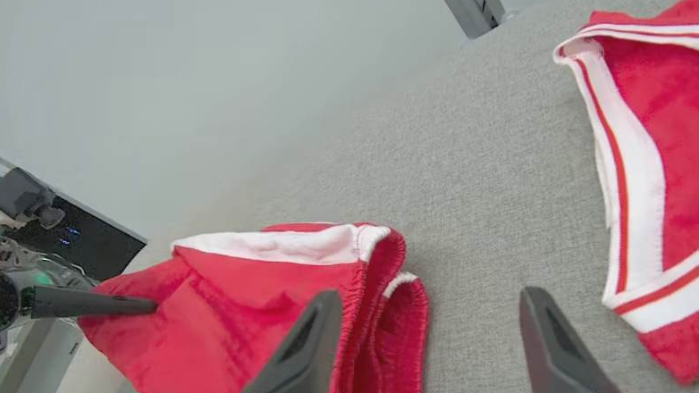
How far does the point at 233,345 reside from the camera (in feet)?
1.012

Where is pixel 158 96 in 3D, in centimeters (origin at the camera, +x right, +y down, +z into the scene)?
(-33.7, -17.4, 88.6)

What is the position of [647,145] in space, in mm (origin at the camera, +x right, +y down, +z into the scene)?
(125, -23, 172)

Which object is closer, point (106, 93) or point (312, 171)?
point (312, 171)

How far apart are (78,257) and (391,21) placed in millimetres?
1476

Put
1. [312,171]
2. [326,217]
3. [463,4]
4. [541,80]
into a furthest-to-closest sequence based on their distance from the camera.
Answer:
[463,4] > [312,171] > [326,217] > [541,80]

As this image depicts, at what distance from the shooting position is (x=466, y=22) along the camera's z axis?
680 mm

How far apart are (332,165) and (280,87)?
0.447 metres

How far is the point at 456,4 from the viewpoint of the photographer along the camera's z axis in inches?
26.25

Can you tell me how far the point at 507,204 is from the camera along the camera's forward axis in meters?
0.229

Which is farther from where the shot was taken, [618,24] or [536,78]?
[536,78]

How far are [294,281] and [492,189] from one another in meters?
0.130

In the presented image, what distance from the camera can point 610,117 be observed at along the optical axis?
0.191 metres

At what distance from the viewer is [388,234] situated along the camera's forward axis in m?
0.226

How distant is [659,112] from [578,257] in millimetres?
72

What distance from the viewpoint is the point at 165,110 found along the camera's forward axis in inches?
35.75

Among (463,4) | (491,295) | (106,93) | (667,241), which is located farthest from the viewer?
(106,93)

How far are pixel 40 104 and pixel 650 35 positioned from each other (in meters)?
1.046

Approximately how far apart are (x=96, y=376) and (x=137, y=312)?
0.215 metres

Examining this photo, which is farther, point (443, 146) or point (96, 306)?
point (96, 306)

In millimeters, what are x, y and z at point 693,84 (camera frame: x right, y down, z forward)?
(143, -49, 170)

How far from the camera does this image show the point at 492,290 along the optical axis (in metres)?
0.202

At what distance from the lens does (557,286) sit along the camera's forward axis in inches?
7.09
